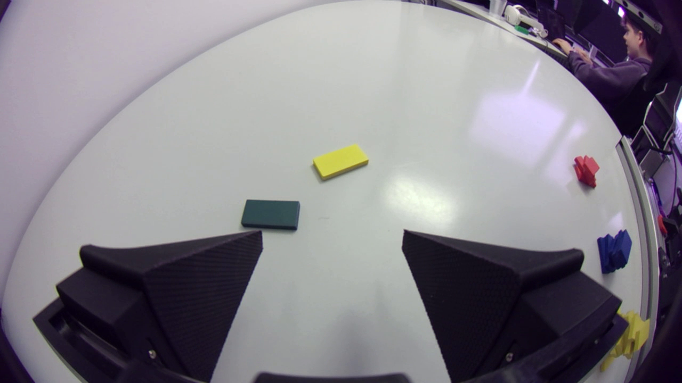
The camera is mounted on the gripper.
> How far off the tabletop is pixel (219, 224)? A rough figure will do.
0 cm
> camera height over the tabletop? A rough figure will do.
16 cm
